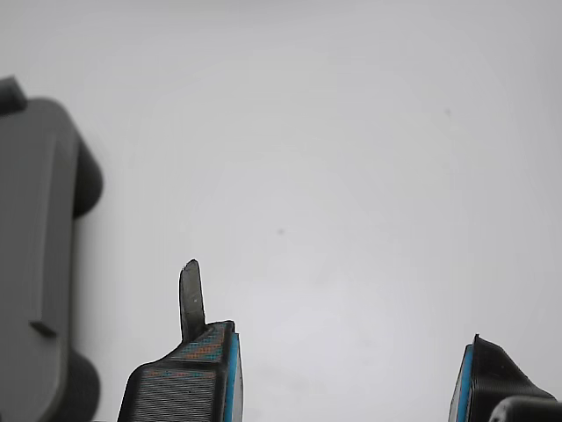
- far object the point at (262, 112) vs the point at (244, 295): point at (262, 112)
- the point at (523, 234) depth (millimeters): 297
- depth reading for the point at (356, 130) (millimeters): 329
